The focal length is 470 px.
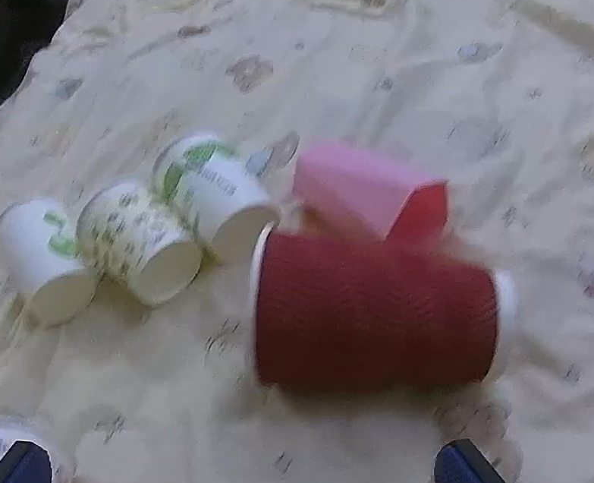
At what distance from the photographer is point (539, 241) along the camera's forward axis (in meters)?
0.283

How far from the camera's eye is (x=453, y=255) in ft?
0.950

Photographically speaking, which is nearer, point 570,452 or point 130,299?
point 570,452

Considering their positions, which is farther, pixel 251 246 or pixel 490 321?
pixel 251 246

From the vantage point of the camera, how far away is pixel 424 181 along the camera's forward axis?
27.7 centimetres

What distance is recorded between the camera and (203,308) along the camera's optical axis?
0.302 meters

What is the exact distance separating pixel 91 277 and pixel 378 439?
0.733ft

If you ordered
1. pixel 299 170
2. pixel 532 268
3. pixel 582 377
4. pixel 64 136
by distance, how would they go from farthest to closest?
pixel 64 136
pixel 299 170
pixel 532 268
pixel 582 377

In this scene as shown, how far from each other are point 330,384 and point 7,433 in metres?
0.172

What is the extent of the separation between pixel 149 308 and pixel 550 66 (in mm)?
460

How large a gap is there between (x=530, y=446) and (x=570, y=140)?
0.844 ft

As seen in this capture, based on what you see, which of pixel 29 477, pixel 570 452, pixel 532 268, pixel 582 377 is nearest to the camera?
pixel 29 477

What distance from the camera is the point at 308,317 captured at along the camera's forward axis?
0.688 feet

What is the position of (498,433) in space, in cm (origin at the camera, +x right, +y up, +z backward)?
(10.6, -9.3, -21.0)

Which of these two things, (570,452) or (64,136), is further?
(64,136)

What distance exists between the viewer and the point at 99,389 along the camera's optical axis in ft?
0.900

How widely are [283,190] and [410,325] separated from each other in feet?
0.586

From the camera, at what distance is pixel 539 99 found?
38.3cm

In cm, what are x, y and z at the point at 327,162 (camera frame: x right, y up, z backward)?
(2.1, 5.3, -31.2)

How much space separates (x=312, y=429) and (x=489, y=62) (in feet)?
1.334

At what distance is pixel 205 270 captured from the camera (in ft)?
1.058

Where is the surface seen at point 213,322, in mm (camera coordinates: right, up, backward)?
(-54, -52, -294)

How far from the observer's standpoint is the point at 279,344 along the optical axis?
210mm
